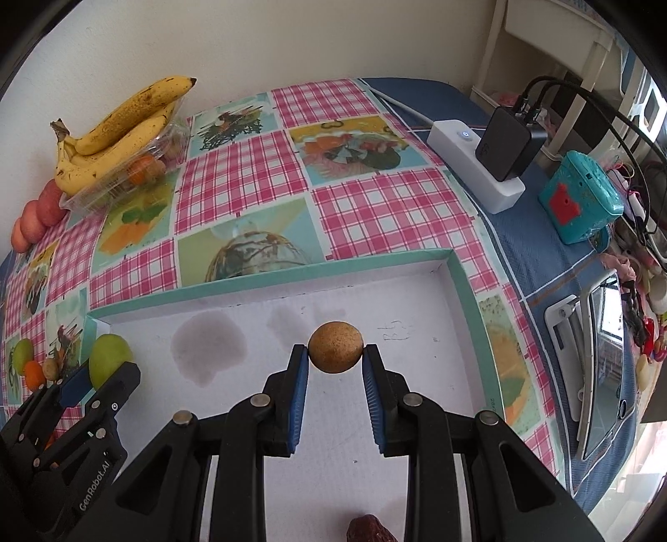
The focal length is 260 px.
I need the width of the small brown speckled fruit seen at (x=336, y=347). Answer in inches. The small brown speckled fruit seen at (x=336, y=347): about 1.0 in.
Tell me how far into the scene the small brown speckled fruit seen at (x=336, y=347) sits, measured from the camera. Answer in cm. I'd say 11.3 cm.
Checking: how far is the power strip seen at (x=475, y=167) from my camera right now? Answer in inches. It's roughly 7.6 in from the lens.
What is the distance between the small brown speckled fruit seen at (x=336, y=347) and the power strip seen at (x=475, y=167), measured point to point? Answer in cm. They're about 20.7 cm apart.
